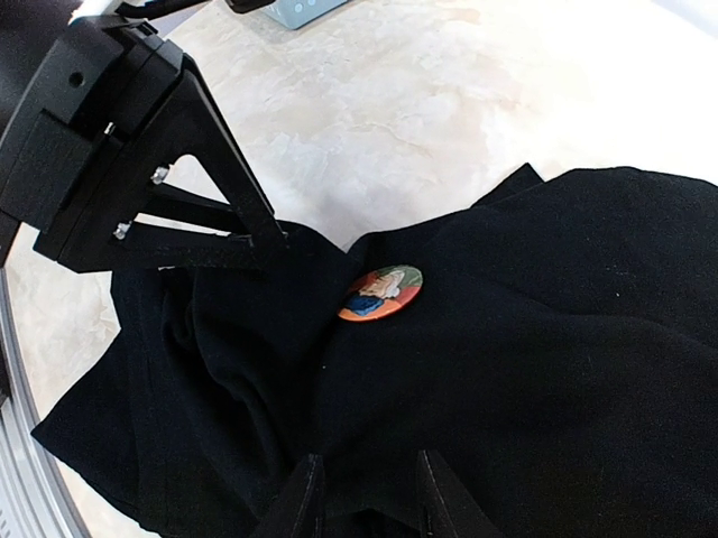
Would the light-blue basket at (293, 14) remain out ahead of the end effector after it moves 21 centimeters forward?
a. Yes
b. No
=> a
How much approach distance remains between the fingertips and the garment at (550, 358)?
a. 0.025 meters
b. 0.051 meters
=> b
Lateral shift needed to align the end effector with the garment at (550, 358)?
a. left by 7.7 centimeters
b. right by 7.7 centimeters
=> b
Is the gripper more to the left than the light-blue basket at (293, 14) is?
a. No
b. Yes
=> a
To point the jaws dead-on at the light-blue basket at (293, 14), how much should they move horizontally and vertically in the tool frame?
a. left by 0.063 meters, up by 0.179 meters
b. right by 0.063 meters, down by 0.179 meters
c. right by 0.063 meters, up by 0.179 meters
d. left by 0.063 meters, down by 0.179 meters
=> a
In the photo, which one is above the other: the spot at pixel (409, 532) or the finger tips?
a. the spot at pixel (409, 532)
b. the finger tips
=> b
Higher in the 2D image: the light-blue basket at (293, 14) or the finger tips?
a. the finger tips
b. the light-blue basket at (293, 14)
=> b
